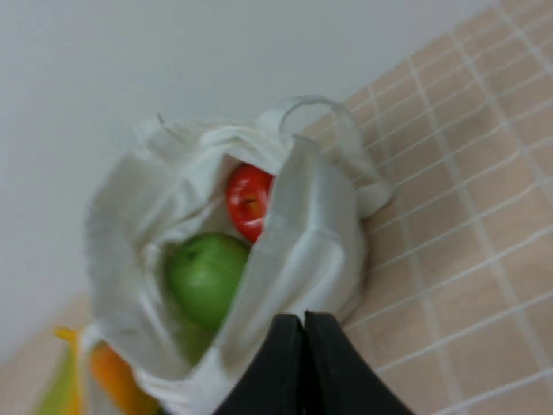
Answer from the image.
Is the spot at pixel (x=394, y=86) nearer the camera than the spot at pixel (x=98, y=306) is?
No
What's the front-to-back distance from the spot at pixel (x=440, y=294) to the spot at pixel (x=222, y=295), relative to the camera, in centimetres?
5.6 centimeters
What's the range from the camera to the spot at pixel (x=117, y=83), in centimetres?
55.4 centimeters
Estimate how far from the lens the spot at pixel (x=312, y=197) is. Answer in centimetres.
33.2 centimeters
